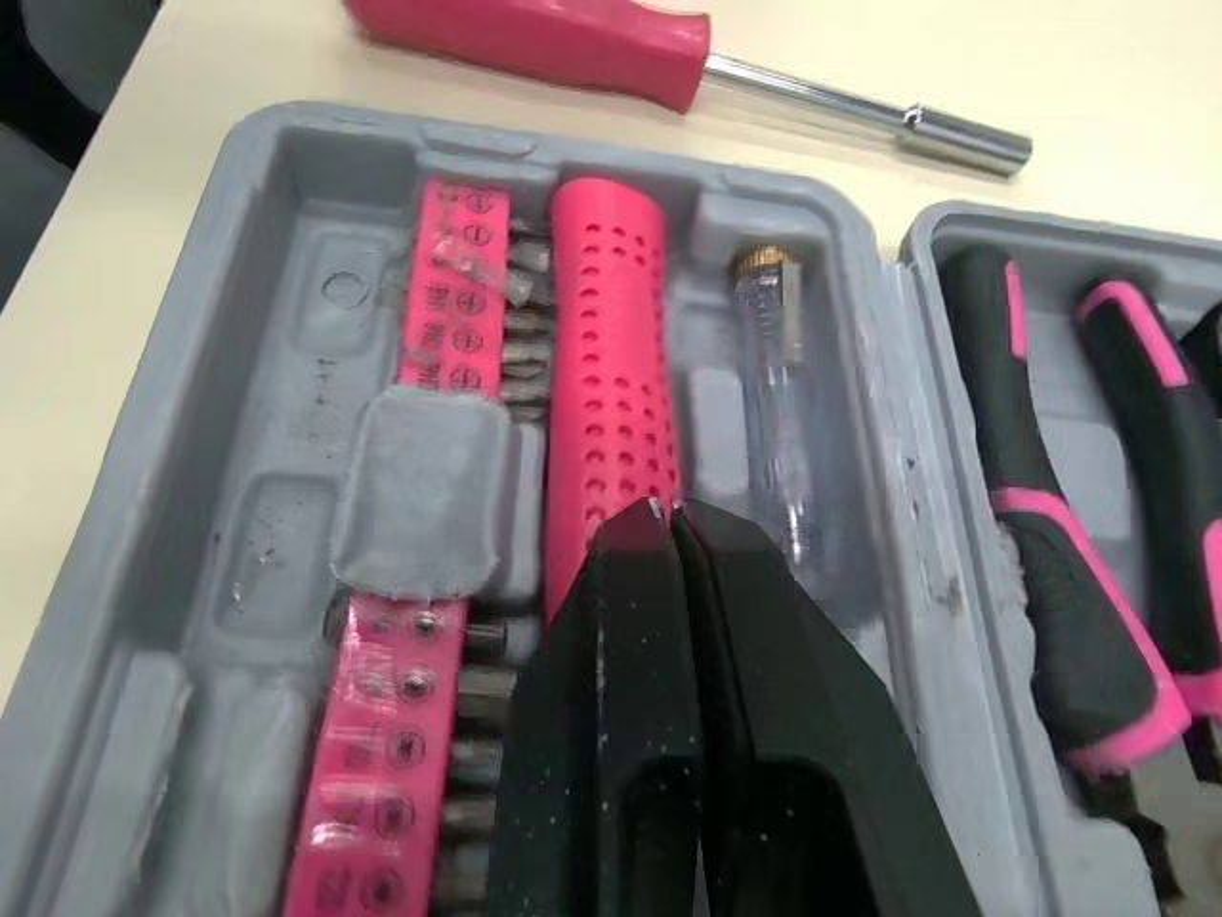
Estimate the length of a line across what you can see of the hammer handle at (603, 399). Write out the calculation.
True span ~ 2.1 cm
Edges: (549, 398), (674, 401)
Span in pixels = sqrt((674 - 549)**2 + (401 - 398)**2) = 125 px
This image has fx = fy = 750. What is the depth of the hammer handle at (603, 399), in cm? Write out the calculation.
Distance from the camera = focal length * true span / span in pixels = 750 * 2.1 / 125 = 12.6 cm
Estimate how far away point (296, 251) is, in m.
0.134
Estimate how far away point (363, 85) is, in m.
0.165
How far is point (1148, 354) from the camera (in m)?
0.146
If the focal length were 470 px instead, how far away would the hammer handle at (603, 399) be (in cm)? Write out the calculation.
Distance from the camera = focal length * true span / span in pixels = 470 * 2.1 / 125 = 7.9 cm
